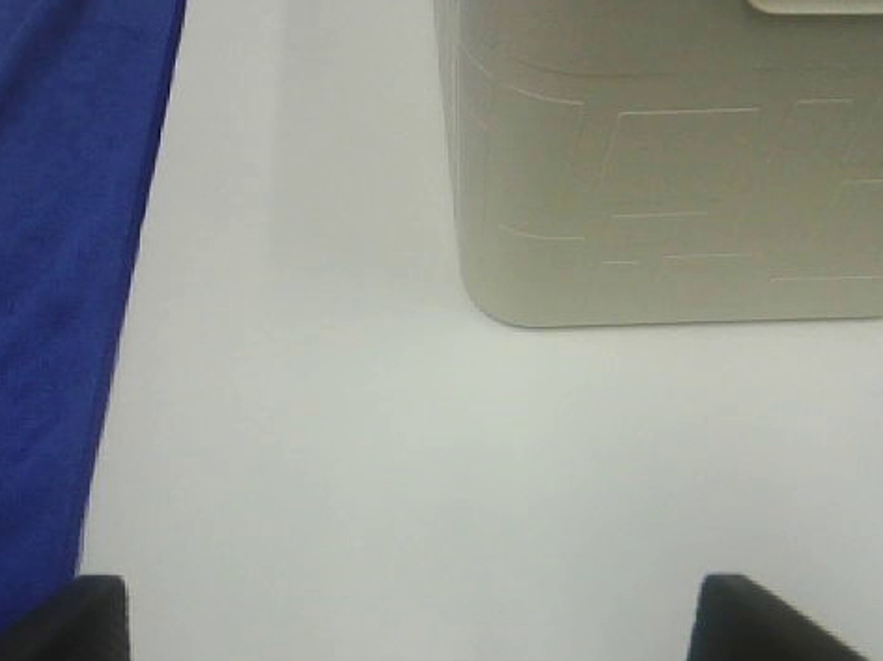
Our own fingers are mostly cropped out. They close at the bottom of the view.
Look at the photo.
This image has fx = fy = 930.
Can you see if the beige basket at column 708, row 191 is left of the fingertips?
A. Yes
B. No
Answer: B
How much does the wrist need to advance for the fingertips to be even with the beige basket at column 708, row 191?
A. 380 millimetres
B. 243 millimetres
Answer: B
